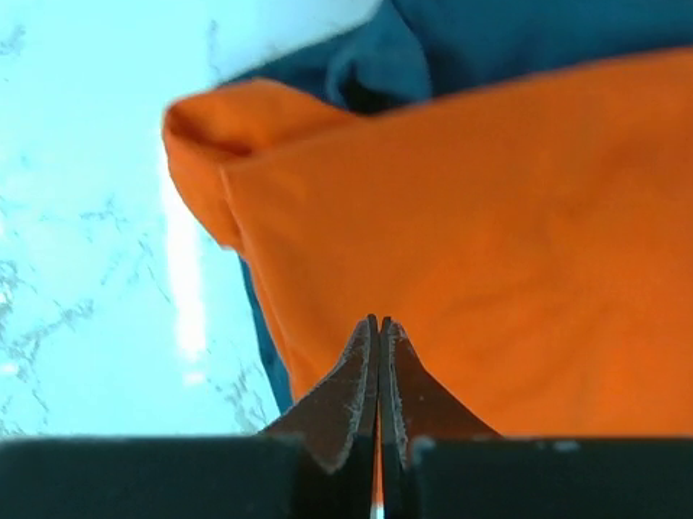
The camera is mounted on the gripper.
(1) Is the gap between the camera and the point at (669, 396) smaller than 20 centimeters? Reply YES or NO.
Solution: NO
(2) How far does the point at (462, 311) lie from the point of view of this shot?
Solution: ~23.0 centimeters
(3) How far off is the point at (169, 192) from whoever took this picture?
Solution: ~30.0 centimeters
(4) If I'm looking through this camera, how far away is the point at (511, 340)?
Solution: ~23.4 centimeters
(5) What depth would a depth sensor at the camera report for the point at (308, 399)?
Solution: ~9.5 centimeters
